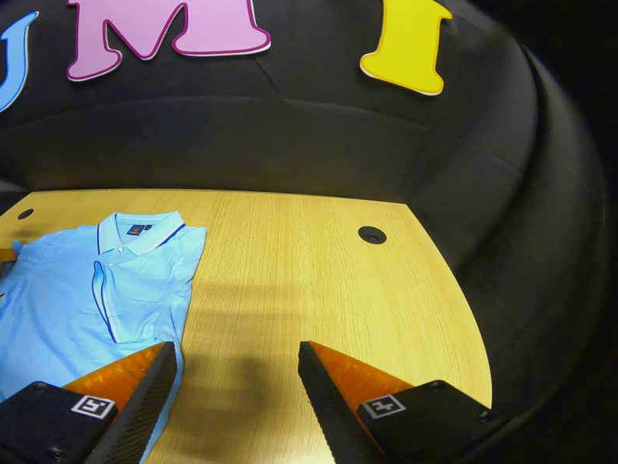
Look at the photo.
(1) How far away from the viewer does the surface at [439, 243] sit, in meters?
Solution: 0.591 m
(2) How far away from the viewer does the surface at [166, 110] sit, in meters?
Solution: 0.332 m
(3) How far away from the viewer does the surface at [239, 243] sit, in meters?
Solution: 0.376 m
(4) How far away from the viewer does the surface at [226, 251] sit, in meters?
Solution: 0.357 m
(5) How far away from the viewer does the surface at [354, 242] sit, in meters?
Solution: 0.426 m
